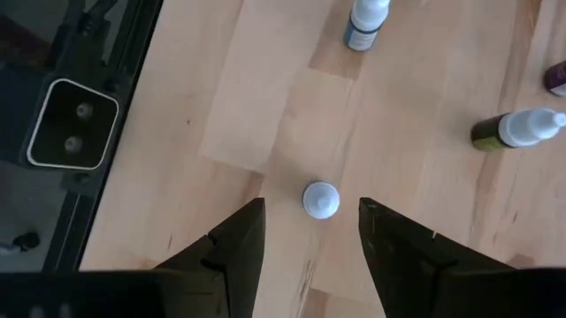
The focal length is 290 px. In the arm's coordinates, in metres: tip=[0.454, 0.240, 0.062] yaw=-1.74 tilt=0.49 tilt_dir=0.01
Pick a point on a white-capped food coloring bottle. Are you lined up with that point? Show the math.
White-capped food coloring bottle: pixel (320, 199)
Where the gripper would land: (315, 206)
Gap right in the picture ≈ 0.002 m
Gap up in the picture ≈ 0.003 m
Picture right, in the arm's axes = (cos(yaw), sin(yaw)) = (cos(-1.74), sin(-1.74)) = (-0.168, -0.986)
Picture up, in the arm's axes = (-sin(yaw), cos(yaw)) = (0.986, -0.168)
Move = gap right * picture right + gap up * picture up = 0.002 * (-0.168, -0.986) + 0.003 * (0.986, -0.168) = (0.003, -0.002) m
Target = tip + move = (0.454, 0.240) + (0.003, -0.002) = (0.457, 0.238) m
Length of the move = sqrt(0.003^2 + (-0.002)^2) = 0.004 m
Lined up (within 0.02 m)? 0.004 < 0.02, so yes
